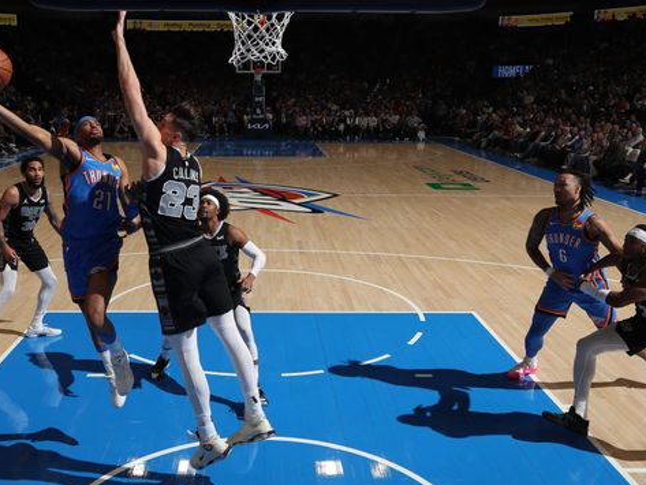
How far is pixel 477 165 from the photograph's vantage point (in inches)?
864

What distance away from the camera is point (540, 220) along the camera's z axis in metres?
5.81

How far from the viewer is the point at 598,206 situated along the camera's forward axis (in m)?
15.0

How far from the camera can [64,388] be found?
563cm

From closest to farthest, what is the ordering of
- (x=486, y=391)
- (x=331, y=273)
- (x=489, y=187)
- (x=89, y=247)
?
(x=89, y=247) → (x=486, y=391) → (x=331, y=273) → (x=489, y=187)

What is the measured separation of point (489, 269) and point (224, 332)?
652 cm

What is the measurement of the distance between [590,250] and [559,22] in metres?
33.0

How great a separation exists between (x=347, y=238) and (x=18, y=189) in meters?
6.44

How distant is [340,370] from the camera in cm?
621

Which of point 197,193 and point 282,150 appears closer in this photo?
point 197,193

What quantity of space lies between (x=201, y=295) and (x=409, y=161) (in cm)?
1908

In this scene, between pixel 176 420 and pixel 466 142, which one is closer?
pixel 176 420

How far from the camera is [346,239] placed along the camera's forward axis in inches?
458

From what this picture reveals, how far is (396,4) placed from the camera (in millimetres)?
5538

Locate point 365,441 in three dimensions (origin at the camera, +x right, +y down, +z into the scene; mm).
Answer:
(284, 1373, 4970)

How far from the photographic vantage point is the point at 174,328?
3.97m

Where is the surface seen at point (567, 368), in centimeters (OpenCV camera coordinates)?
(213, 110, 649)

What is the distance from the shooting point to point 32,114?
98.2 feet

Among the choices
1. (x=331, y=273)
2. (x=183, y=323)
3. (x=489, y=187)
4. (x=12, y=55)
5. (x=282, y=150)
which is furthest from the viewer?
(x=12, y=55)

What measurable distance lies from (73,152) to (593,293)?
381 cm

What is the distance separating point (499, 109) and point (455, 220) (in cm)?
1948

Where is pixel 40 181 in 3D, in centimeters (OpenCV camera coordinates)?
(-254, -55, 614)

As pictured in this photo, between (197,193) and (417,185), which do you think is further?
(417,185)
